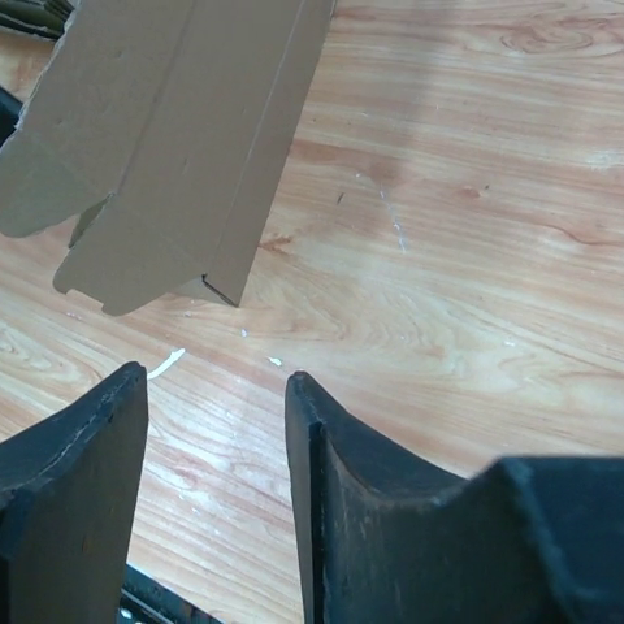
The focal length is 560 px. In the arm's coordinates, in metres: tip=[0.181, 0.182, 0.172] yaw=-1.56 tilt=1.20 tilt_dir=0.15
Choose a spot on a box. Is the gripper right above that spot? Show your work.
Box: at (147, 146)
Where the gripper would land: (330, 428)
Offset right in the image ≈ -0.045 m
Offset up in the image ≈ 0.101 m
Image right, in the arm's axes = (cos(yaw), sin(yaw)) = (cos(-1.56), sin(-1.56)) = (0.011, -1.000)
Image up, in the arm's axes = (-sin(yaw), cos(yaw)) = (1.000, 0.011)
Move = offset right × image right + offset up × image up = -0.045 × (0.011, -1.000) + 0.101 × (1.000, 0.011) = (0.101, 0.046) m
Target = tip + move = (0.181, 0.182) + (0.101, 0.046) = (0.282, 0.228) m
Length of the move = √(0.101² + 0.046²) = 0.111 m
Lined up (within 0.02 m)? 0.111 ≥ 0.02, so no
